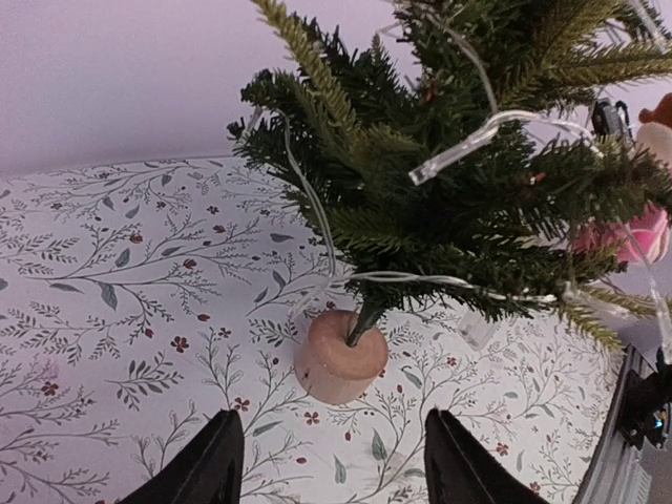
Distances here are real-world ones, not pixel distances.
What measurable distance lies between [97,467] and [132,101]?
1.537ft

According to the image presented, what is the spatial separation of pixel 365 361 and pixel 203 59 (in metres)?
0.472

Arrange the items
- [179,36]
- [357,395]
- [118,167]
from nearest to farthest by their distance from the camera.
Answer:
[357,395]
[179,36]
[118,167]

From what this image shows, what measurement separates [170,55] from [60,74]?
162mm

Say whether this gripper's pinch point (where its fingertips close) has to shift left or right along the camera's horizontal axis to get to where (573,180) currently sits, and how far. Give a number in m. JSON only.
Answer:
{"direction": "right", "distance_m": 0.080}

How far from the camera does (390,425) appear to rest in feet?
1.010

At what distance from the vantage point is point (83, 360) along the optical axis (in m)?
0.246

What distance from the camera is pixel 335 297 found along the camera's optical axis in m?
0.415

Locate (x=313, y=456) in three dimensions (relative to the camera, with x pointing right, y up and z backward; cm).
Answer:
(-1.6, -17.3, -26.2)

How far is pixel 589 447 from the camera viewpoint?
0.345 metres

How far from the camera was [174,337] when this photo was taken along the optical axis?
0.302m

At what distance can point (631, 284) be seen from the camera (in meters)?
0.584

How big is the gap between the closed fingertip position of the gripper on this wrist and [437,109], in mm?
103

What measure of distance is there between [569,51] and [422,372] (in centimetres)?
33.5

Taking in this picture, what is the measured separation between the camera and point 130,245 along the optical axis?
0.361 m

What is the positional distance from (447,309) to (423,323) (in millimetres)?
60

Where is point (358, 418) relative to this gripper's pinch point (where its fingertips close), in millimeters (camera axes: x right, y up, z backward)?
(23, -106, -211)

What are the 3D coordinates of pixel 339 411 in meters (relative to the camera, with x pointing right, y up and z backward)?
(0.006, -0.149, -0.304)

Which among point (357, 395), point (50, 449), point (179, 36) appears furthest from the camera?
point (179, 36)

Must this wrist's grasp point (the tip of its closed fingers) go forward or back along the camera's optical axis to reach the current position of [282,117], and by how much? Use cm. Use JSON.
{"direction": "forward", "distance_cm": 9.2}

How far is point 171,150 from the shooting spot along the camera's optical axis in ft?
1.766

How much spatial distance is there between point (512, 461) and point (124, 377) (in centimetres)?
39.4

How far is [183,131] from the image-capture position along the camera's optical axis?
1.736 ft

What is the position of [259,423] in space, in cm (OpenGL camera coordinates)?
(-6.1, -14.7, -27.0)

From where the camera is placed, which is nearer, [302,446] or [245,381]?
[302,446]

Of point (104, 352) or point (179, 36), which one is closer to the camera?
point (104, 352)

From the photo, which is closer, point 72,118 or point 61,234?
point 61,234
